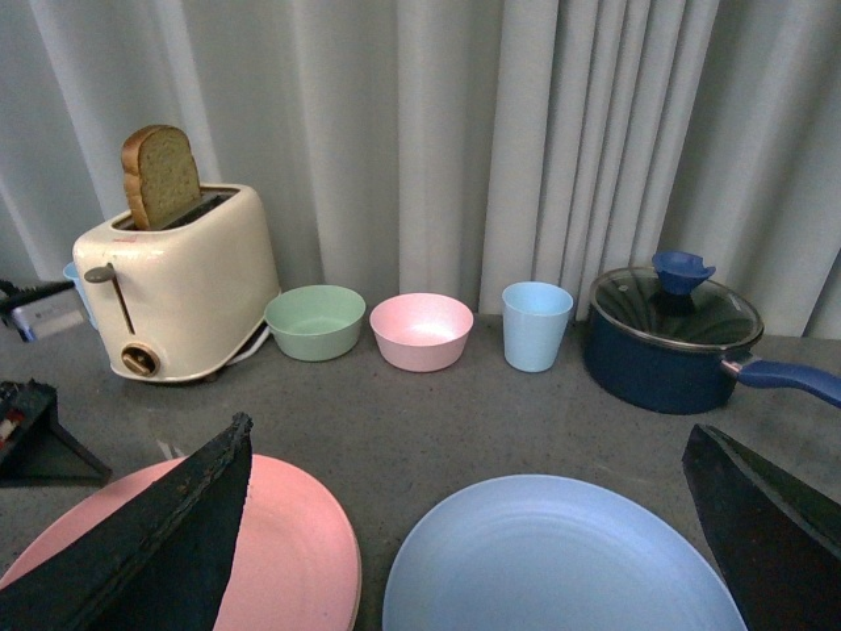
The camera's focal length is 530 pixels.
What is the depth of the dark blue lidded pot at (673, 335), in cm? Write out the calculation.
Actual span ≈ 13.9 cm
Opposite edges: (712, 267), (712, 408)
Apparent span = 408 - 267 = 141 px
Depth = focal length · actual span / apparent span = 530 · 13.9 / 141 = 52.2 cm
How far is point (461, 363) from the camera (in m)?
0.591
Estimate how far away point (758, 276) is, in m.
0.641
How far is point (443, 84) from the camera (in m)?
0.542
